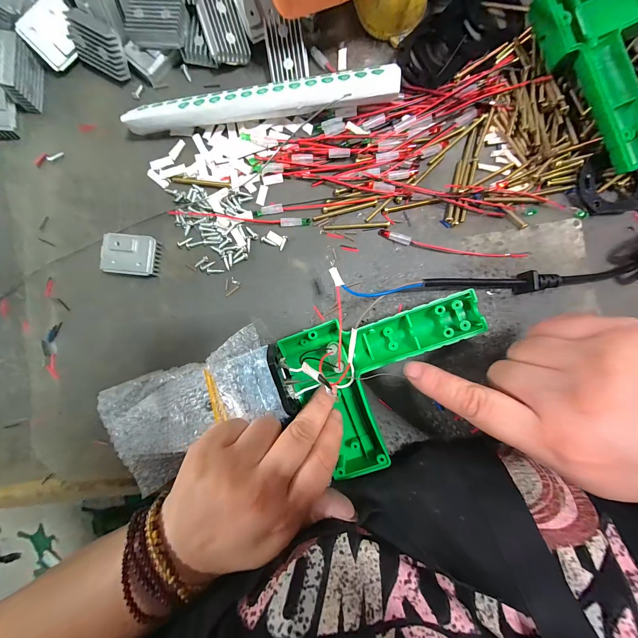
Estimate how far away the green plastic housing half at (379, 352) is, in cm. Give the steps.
Edges: (280, 397), (488, 329)
Actual size ≈ 17.1 cm
Size in pixels = √((488 - 280)² + (397 - 329)²) = 219 px
Focal length ≈ 280 px
Distance from the camera = focal length · actual size / size in pixels = 280 · 17.1 / 219 = 21.9 cm
